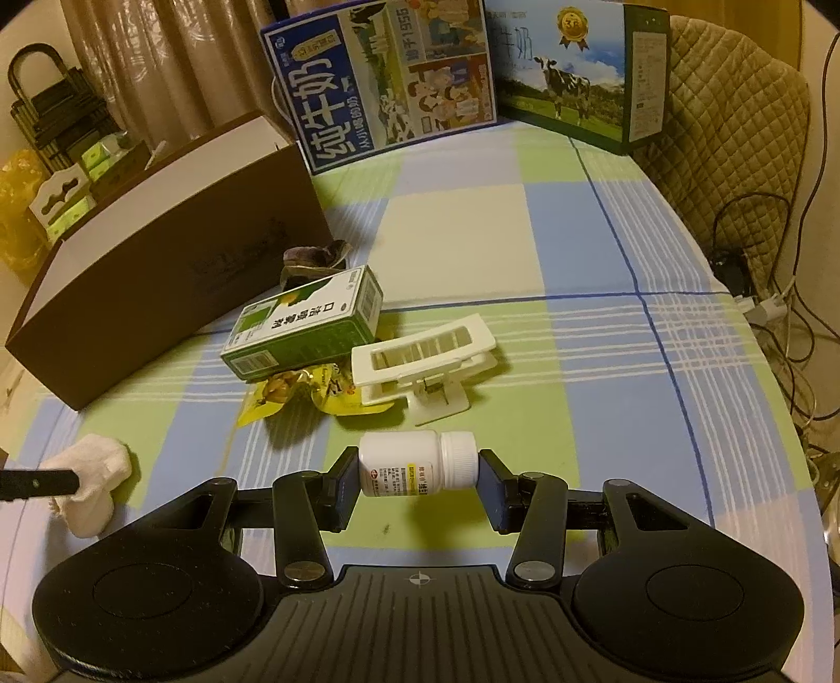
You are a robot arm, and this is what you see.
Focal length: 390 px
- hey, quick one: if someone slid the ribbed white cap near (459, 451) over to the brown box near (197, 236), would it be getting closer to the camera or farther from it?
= farther
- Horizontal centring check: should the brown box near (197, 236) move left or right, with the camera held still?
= right
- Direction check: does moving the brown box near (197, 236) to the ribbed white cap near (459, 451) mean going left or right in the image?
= right
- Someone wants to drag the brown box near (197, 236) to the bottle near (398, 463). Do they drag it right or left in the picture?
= right
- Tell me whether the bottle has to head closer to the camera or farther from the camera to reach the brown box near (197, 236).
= farther
